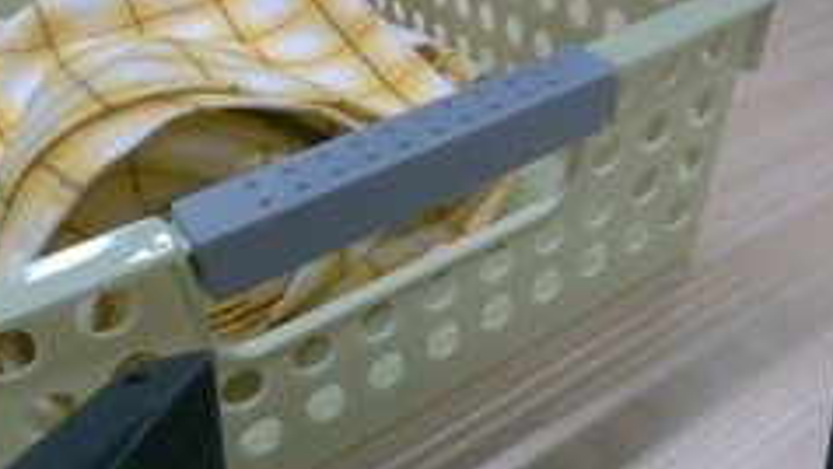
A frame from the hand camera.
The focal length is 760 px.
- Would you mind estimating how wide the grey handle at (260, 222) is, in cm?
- Around 1.5 cm across.
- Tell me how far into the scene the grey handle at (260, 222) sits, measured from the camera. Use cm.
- 10.8 cm.
